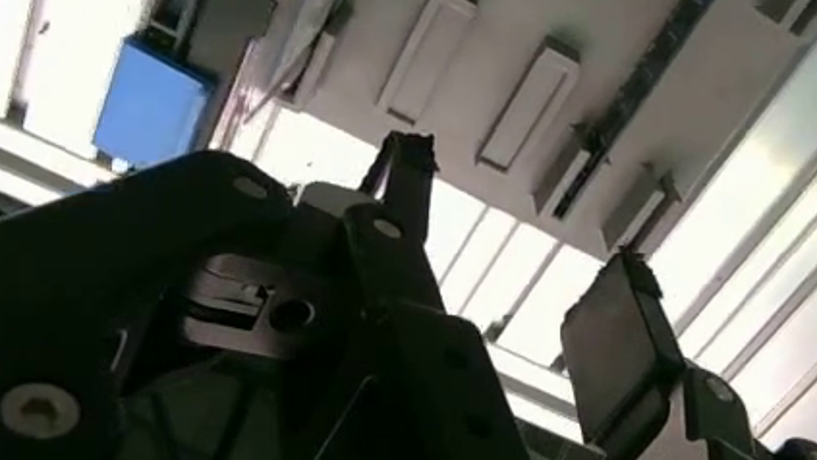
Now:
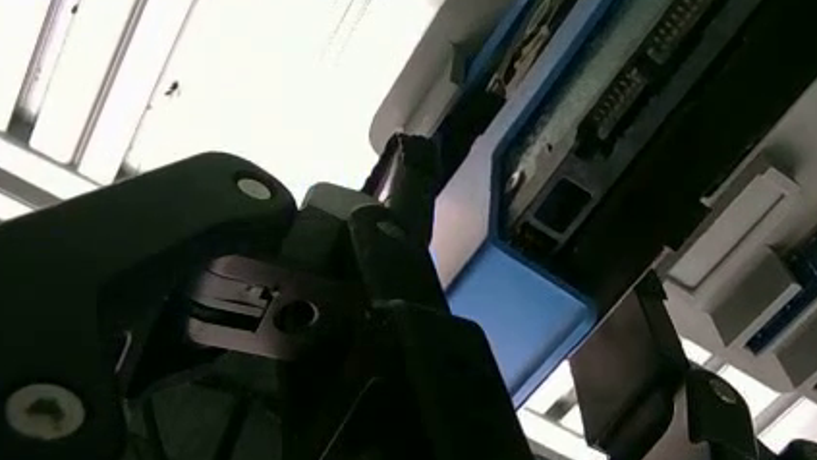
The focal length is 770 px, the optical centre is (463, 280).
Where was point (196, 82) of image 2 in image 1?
[68, 20]
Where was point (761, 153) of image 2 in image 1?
[545, 40]
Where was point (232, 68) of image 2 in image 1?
[91, 4]
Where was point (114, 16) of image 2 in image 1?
out of view
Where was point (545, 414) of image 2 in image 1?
hidden
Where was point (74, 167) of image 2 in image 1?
out of view
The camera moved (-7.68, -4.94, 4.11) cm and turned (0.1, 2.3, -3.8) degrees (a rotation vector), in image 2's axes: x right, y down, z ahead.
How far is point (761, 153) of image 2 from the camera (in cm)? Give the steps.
Same point in image 1: (545, 40)
Lens distortion: small
Corrected for the turn = (545, 40) rotated by (-0.1, -2.3, 3.8) degrees = (529, 47)
Disparity in x = 529 − 761 = -232 px
Pixels from centre = 529 − 463 = 66 px
Depth = (focal length × move right − pixels from centre × move ahead) / disparity = (770 × (-7.68) − 66 × 4.11) / (-232) = (-5913.6 − 271.26) / (-232) = -6184.86 / (-232) = 26.7 cm
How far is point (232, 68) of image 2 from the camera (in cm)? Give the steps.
Same point in image 1: (91, 4)
Lens distortion: small
Corrected for the turn = (91, 4) rotated by (-0.1, -2.3, 3.8) degrees = (72, -26)
Disparity in x = 72 − 232 = -160 px
Pixels from centre = 72 − 463 = -391 px
Depth = (focal length × move right − pixels from centre × move ahead) / disparity = (770 × (-7.68) − (-391) × 4.11) / (-160) = (-5913.6 − (-1607.01)) / (-160) = -4306.59 / (-160) = 26.9 cm
